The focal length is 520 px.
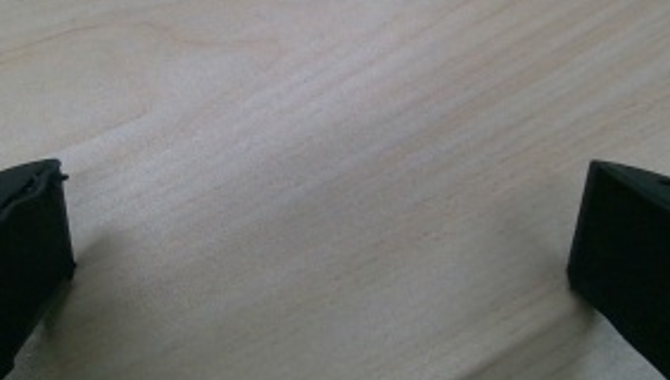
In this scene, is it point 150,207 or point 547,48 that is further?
point 547,48

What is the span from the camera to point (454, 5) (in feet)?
0.41

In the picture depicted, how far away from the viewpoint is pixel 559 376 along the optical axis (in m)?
0.10

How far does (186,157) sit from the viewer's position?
0.10m

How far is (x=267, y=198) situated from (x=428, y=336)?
0.129ft

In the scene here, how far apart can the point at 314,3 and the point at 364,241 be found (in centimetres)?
5.9

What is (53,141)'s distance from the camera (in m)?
0.10

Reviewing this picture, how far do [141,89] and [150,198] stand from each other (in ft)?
0.09

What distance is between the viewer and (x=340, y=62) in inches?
4.59

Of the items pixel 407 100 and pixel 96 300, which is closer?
pixel 96 300

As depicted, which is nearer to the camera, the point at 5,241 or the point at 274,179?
the point at 5,241

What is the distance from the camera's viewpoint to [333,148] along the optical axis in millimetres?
109

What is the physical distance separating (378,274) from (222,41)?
6.3 cm

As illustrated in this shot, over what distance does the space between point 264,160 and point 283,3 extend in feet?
0.14

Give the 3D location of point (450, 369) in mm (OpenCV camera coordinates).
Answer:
(20, 31, 95)

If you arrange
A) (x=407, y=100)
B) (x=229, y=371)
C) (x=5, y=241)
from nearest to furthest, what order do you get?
1. (x=5, y=241)
2. (x=229, y=371)
3. (x=407, y=100)

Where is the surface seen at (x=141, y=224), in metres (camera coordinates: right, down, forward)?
(-0.038, 0.007, 0.098)

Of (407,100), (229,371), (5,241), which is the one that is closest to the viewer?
(5,241)

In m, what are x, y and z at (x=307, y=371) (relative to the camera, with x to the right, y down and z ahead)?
(-0.005, 0.032, 0.092)

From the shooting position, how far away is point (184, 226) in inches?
3.89

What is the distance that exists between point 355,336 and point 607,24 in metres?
0.10

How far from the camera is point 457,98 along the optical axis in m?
0.12

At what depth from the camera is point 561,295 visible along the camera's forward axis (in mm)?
102
